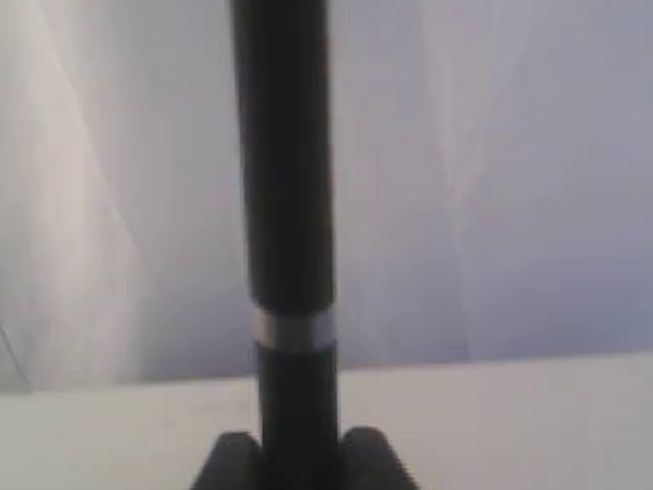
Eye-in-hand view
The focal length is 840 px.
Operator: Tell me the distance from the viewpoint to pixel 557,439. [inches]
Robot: Approx. 21.7 inches
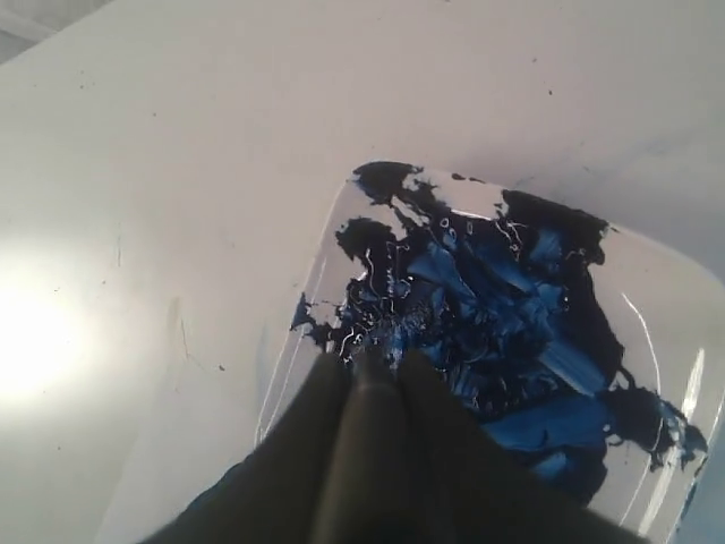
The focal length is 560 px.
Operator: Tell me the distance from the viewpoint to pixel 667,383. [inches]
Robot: Approx. 10.4 inches
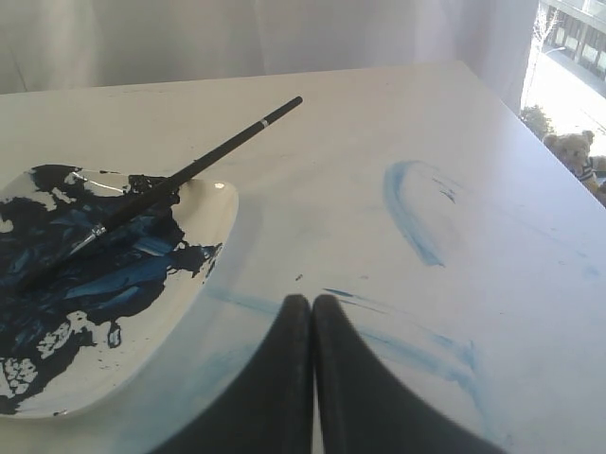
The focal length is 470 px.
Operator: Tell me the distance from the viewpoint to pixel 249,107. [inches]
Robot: Approx. 24.9 inches
